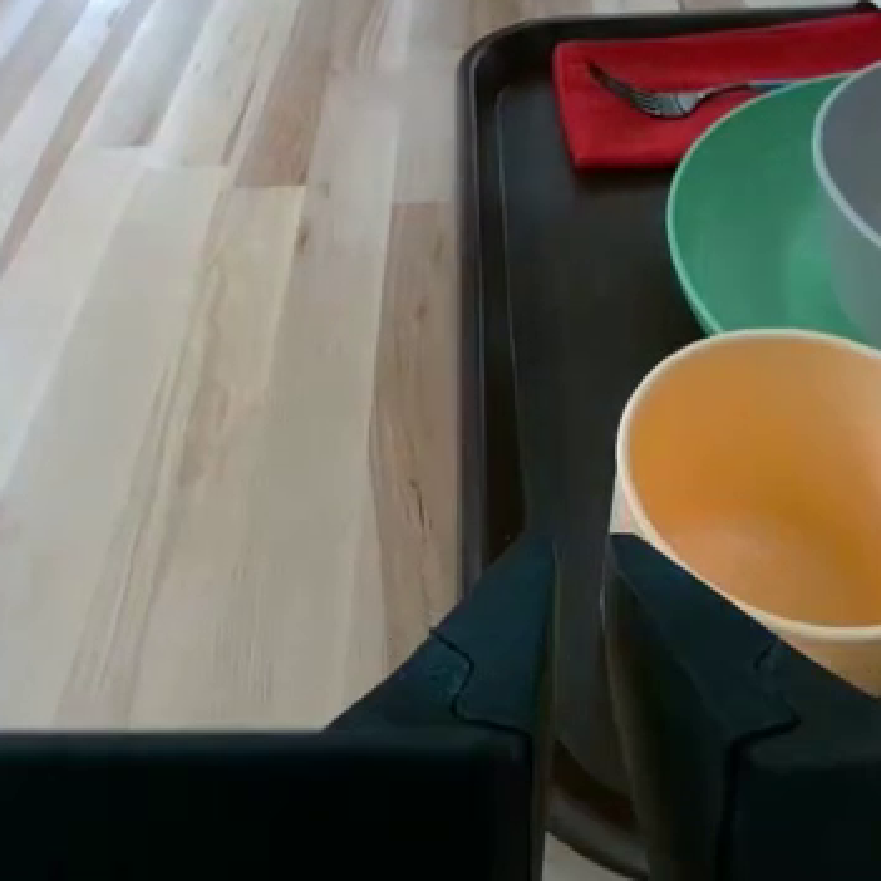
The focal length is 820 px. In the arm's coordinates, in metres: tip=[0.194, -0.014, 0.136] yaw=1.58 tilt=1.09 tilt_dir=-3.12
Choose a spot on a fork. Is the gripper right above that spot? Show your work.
Fork: at (676, 101)
Where the gripper would land: (576, 851)
Error right in the image ≈ 0.072 m
Error up in the image ≈ 0.366 m
Image right, in the arm's axes = (cos(yaw), sin(yaw)) = (cos(1.58), sin(1.58)) = (-0.009, 1.000)
Image up, in the arm's axes = (-sin(yaw), cos(yaw)) = (-1.000, -0.009)
Move = error right × image right + error up × image up = 0.072 × (-0.009, 1.000) + 0.366 × (-1.000, -0.009) = (-0.367, 0.069) m
Target = tip + move = (0.194, -0.014) + (-0.367, 0.069) = (-0.173, 0.055) m
Length of the move = √((-0.367)² + 0.069²) = 0.373 m
Lined up (within 0.02 m)? 0.373 ≥ 0.02, so no
